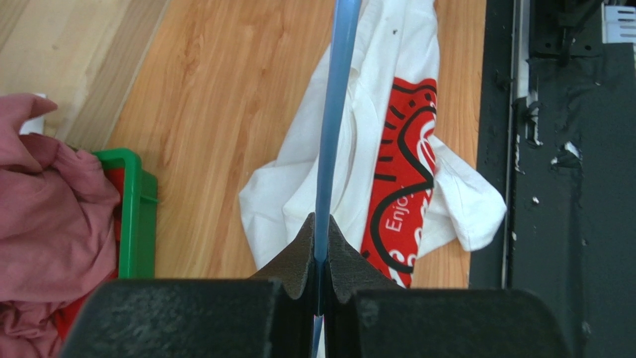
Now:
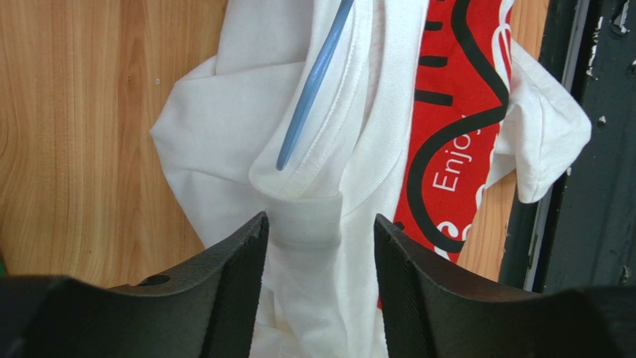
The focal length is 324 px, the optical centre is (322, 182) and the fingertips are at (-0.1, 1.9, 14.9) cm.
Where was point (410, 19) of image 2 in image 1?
[370, 139]
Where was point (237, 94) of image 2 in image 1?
[282, 175]
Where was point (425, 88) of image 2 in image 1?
[380, 172]
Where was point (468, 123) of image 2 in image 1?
[405, 191]
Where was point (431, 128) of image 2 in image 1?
[383, 193]
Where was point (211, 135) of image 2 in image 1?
[266, 195]
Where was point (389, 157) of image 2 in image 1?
[357, 207]
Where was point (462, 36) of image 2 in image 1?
[401, 146]
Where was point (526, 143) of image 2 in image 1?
[450, 206]
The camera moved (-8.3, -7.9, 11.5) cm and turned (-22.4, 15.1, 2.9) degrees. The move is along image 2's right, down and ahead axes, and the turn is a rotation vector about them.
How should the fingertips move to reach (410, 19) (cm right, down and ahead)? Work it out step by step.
Match in image 1: (370, 139)
Lens distortion: small
Without the rotation = (370, 139) rotated by (22.4, -15.1, -2.9) degrees = (278, -6)
Parallax in x = 278 - 410 = -132 px
Pixels from centre = 278 - 322 = -44 px
Depth = (focal length * move right - pixels from centre * move ahead) / parallax = (324 * (-8.3) - (-44) * 11.5) / (-132) = (-2689.2 - (-506)) / (-132) = -2183.2 / (-132) = 16.5 cm
Right of the camera = (x - centre x) * depth / focal length = (410 - 322) * 16.5 / 324 = 4.5 cm
Down from the camera = (y - centre y) * depth / focal length = (19 - 182) * 16.5 / 324 = -8.3 cm
Offset = (right, down, depth) - fingertips = (4.5, -8.3, 16.5) - (-0.1, 1.9, 14.9) = (4.6, -10.2, 1.6) cm
Would the fingertips close on that exact spot? no
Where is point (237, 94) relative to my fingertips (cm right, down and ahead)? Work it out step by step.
Match in image 1: (282, 175)
Lens distortion: small
Without the rotation = (282, 175) rotated by (22.4, -15.1, -2.9) degrees = (177, 38)
Parallax in x = 177 - 237 = -60 px
Pixels from centre = 177 - 322 = -145 px
Depth = (focal length * move right - pixels from centre * move ahead) / parallax = (324 * (-8.3) - (-145) * 11.5) / (-60) = (-2689.2 - (-1667.5)) / (-60) = -1021.7 / (-60) = 17.0 cm
Right of the camera = (x - centre x) * depth / focal length = (237 - 322) * 17.0 / 324 = -4.5 cm
Down from the camera = (y - centre y) * depth / focal length = (94 - 182) * 17.0 / 324 = -4.6 cm
Offset = (right, down, depth) - fingertips = (-4.5, -4.6, 17.0) - (-0.1, 1.9, 14.9) = (-4.4, -6.5, 2.1) cm
Would the fingertips close on that exact spot? no
